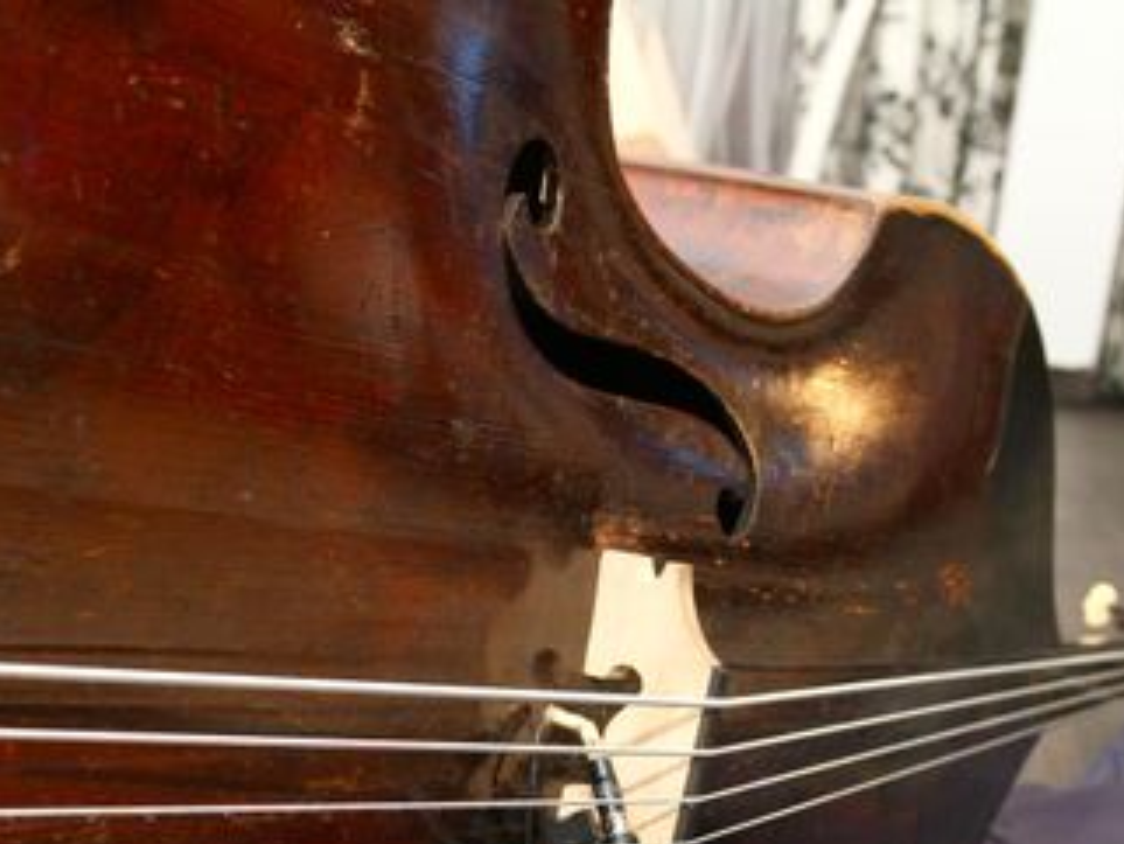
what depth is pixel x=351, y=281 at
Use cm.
86.6cm
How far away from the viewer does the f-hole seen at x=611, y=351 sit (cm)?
97.6cm
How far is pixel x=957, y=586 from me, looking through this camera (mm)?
1174mm
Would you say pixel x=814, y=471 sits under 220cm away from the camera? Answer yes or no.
Yes
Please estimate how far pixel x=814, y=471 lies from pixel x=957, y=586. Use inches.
5.7in
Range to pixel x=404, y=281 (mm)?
880mm
